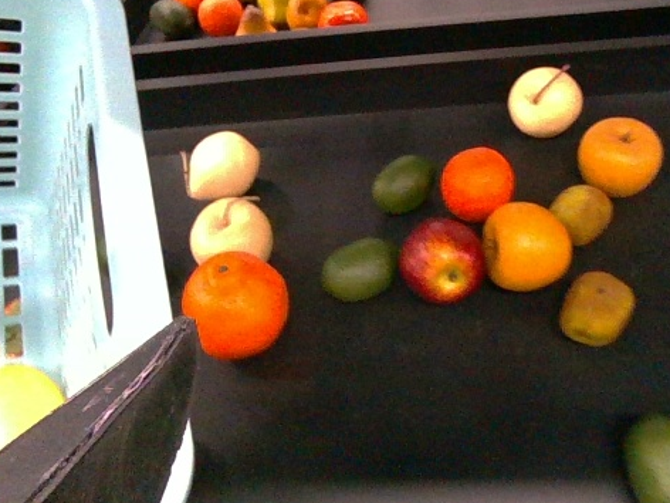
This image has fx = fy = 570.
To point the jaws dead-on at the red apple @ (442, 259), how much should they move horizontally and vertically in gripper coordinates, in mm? Right 39 millimeters, down 235 millimeters.
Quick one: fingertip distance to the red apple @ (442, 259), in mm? 435 millimeters.
